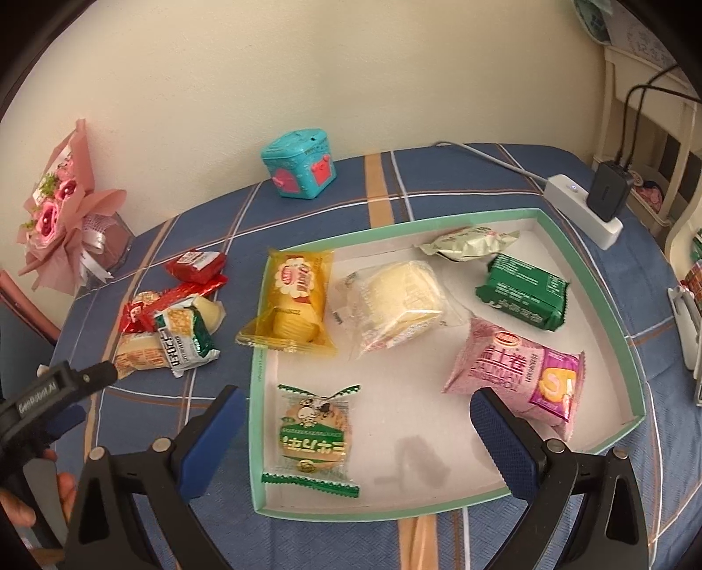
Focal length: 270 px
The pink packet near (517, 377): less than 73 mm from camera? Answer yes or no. no
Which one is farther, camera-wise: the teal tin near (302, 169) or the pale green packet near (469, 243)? teal tin
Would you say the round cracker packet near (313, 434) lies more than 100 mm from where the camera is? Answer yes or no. yes
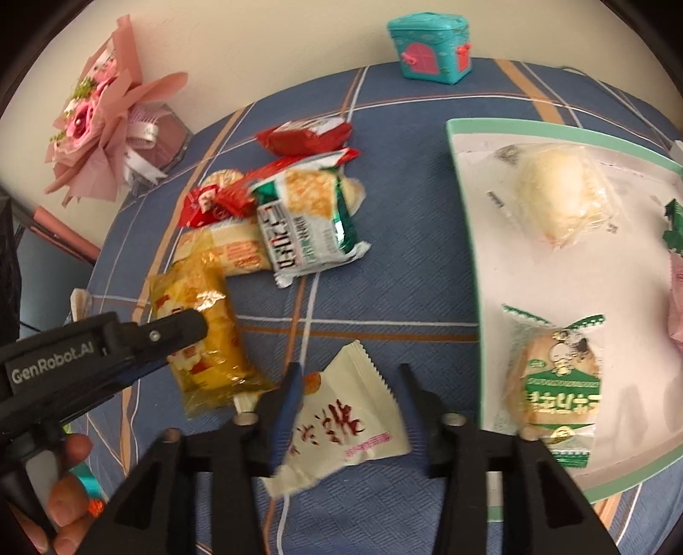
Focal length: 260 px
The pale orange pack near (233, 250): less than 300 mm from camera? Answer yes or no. yes
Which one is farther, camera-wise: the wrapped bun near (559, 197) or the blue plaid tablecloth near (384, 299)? blue plaid tablecloth
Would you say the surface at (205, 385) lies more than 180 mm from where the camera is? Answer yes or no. no
